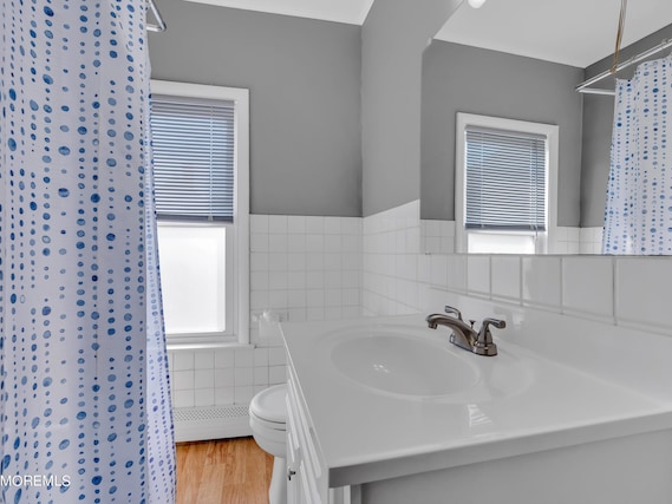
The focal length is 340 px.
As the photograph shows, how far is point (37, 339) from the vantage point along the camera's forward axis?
1.89 feet

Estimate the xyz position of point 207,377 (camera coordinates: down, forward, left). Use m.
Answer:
(0.77, 2.04, 0.79)

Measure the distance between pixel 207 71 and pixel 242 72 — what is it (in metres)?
0.21

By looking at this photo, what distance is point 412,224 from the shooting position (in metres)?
1.50

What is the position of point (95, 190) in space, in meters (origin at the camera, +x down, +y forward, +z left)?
(-0.13, 0.68, 0.50)

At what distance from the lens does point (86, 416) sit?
0.65 meters

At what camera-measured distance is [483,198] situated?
1099mm

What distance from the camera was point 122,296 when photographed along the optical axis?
2.33ft

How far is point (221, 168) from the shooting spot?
211cm

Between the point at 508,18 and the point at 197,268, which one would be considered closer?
the point at 508,18

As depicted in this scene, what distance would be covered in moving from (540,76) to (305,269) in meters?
1.60

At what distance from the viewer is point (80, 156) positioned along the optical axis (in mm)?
664

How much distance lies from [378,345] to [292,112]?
1705mm

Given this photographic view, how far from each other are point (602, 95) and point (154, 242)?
1195mm

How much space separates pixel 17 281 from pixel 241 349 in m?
1.65

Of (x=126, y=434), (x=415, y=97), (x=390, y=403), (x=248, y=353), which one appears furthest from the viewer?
(x=248, y=353)

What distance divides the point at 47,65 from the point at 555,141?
1.13 m

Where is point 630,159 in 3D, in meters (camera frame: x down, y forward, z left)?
(-0.19, 0.69, -0.59)

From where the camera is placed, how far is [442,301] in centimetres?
125

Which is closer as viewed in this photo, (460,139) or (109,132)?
(109,132)

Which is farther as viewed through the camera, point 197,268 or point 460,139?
point 197,268

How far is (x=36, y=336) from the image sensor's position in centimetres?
57

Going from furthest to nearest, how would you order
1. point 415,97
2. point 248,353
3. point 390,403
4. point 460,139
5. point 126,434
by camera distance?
1. point 248,353
2. point 415,97
3. point 460,139
4. point 126,434
5. point 390,403
